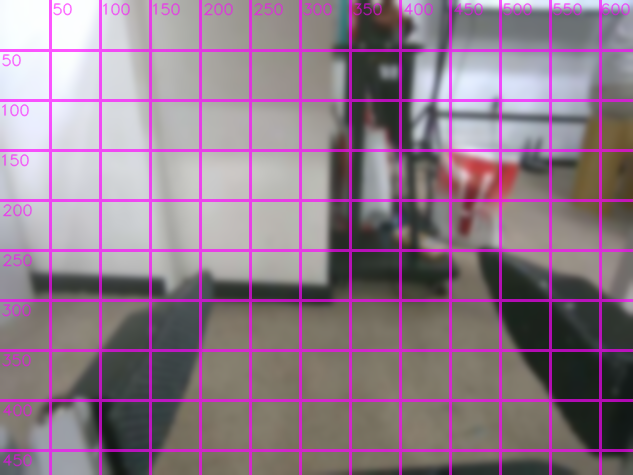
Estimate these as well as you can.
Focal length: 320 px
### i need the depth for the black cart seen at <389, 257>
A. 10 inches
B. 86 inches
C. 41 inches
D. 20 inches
C

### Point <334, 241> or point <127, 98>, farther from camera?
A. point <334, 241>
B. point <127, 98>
A

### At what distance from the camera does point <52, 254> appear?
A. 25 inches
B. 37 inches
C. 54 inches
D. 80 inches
B

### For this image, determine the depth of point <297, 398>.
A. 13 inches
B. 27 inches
B

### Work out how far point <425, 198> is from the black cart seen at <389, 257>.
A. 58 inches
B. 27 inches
B

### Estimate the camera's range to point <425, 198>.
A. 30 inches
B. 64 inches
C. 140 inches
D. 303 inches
B

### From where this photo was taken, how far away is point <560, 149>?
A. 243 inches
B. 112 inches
B

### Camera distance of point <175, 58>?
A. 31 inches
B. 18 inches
A

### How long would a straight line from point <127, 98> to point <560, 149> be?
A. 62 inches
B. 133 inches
B

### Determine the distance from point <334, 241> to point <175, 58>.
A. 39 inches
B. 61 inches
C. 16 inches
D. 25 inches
D

